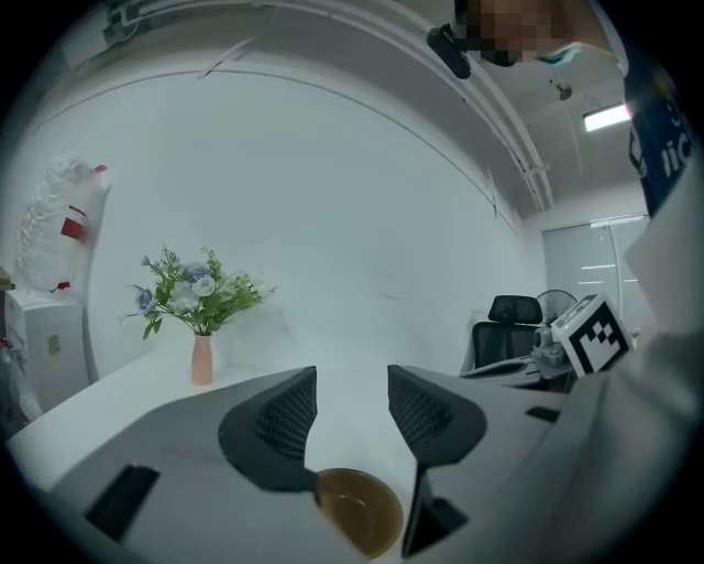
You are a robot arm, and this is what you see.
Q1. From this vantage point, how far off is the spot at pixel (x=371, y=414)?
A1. Approximately 61.7 cm.

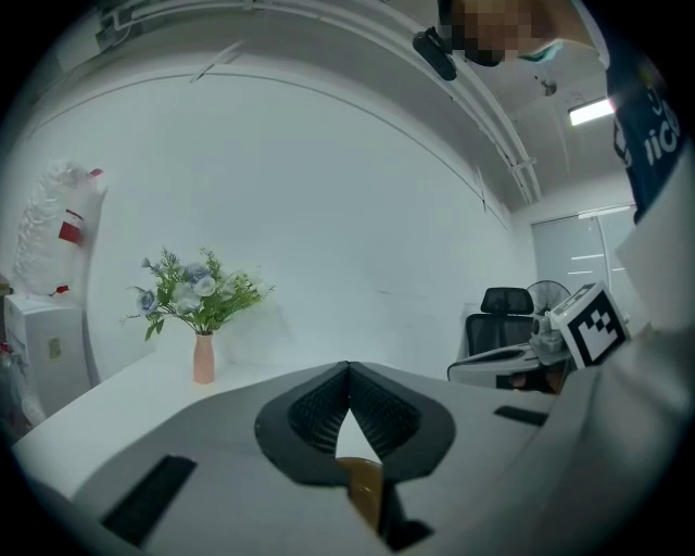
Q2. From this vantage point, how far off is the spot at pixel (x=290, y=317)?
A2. Approximately 54.1 cm.

